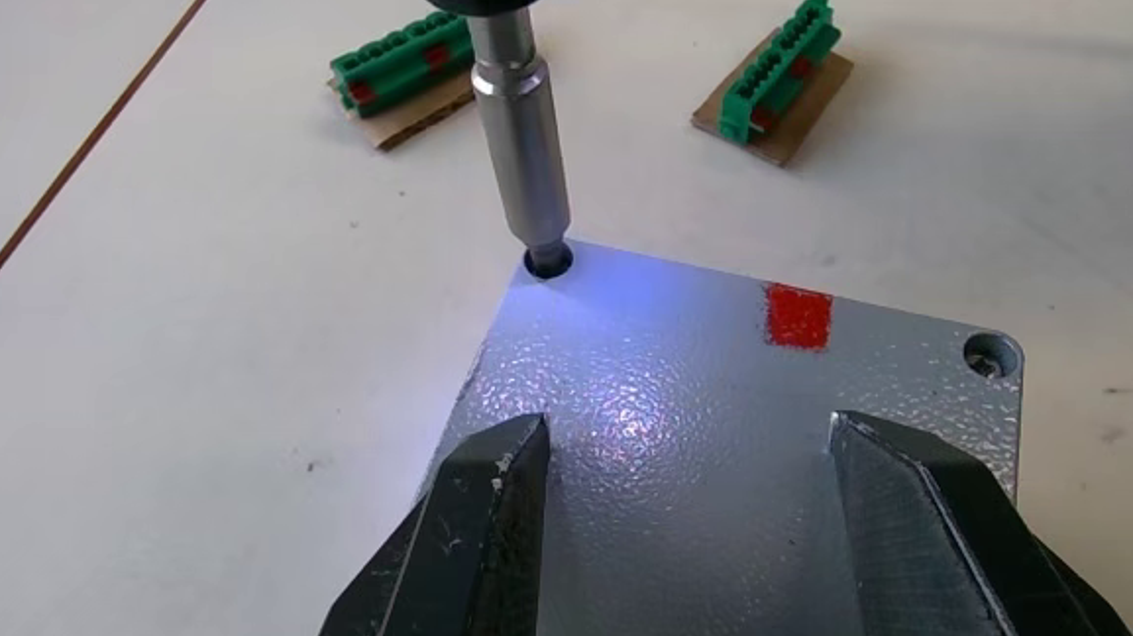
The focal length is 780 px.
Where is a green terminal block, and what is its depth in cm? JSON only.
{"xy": [760, 97], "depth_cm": 19.1}
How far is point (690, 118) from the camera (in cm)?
20.7
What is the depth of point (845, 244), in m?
0.186
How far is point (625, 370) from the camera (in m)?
0.108
